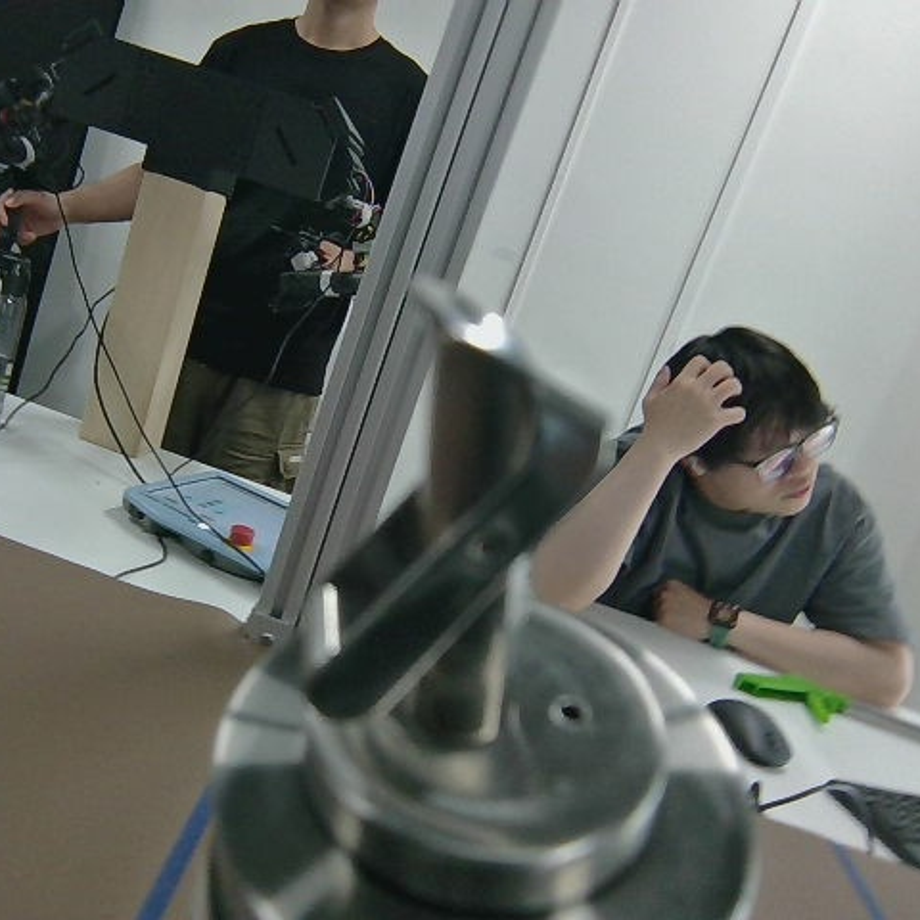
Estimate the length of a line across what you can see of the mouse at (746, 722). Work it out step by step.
Real span ~ 9.0 cm
Opposite edges: (730, 698), (775, 765)
Span in the image = sqrt((775 - 730)**2 + (765 - 698)**2) = 81 px
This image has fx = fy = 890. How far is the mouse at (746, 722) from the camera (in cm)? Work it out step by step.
Distance from the camera = focal length * real span / span in the image = 890 * 9.0 / 81 = 98.9 cm
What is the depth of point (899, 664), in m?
1.22
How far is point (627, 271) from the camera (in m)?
2.40
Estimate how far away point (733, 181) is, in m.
2.32
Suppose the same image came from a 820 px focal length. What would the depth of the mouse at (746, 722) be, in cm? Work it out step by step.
Distance from the camera = focal length * real span / span in the image = 820 * 9.0 / 81 = 91.1 cm
